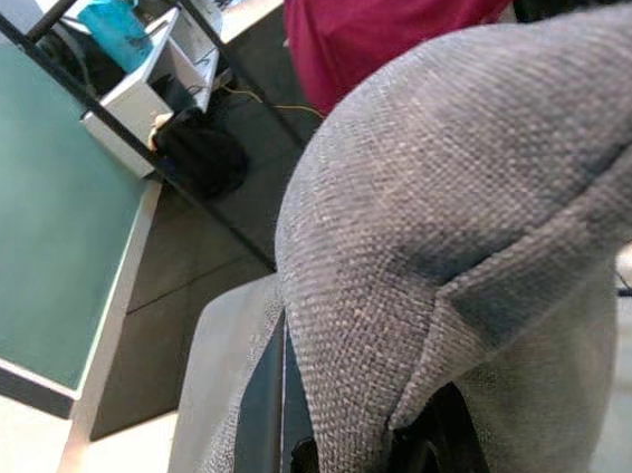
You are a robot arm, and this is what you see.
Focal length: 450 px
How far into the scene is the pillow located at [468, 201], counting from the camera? 6 cm
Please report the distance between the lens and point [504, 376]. 10 cm
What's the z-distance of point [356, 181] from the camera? 6 cm
